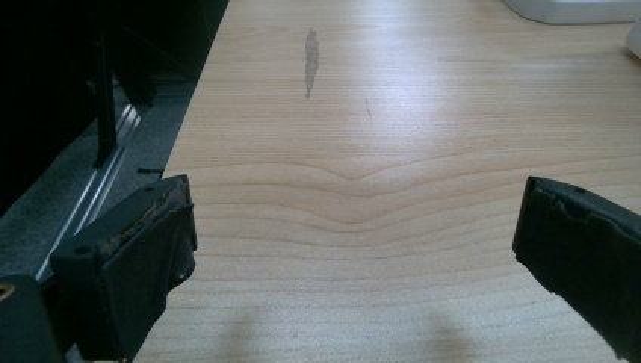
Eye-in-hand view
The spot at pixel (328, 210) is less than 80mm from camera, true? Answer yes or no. No
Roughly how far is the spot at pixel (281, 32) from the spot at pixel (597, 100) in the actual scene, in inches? The real-world distance between the spot at pixel (281, 32) and the spot at pixel (597, 100) is approximately 8.5in.
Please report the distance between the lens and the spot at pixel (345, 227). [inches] Measured from the camera, the spot at pixel (345, 227) is 5.4in away.
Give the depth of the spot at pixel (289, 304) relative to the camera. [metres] The spot at pixel (289, 304) is at a depth of 0.115m.
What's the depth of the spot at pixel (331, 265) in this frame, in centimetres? Measured from the camera, the spot at pixel (331, 265) is 12.6cm away.
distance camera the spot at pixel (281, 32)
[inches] Seen from the camera, the spot at pixel (281, 32) lies at a depth of 10.0in.
